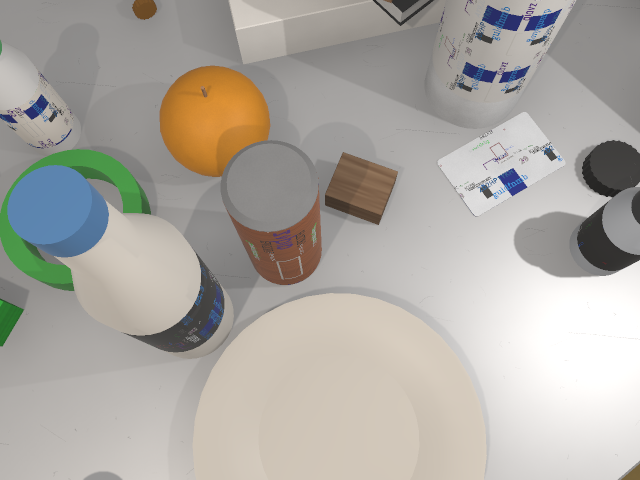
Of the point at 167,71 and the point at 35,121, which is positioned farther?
the point at 167,71

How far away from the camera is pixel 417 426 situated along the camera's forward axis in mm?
404

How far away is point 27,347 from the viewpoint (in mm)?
428

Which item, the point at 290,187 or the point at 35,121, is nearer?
the point at 290,187

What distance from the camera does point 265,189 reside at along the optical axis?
317mm

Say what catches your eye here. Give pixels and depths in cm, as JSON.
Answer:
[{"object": "card", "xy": [500, 163], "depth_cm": 46.4}, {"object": "cap", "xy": [612, 168], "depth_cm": 44.6}]

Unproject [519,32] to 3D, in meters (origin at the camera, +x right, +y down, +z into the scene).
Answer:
(0.119, -0.124, 0.358)

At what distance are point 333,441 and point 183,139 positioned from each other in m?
0.228

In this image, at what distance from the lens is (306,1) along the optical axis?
457 millimetres

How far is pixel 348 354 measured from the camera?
419 mm

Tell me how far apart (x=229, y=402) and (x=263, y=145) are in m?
0.181

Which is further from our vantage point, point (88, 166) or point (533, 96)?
point (533, 96)

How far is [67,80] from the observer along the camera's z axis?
49.3 centimetres

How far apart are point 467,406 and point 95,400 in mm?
255

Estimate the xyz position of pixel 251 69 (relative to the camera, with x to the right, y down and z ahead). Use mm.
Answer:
(-57, -141, 493)

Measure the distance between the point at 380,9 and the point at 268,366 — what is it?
28.6 cm

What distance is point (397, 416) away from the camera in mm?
406

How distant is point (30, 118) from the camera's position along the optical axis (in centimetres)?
41.9
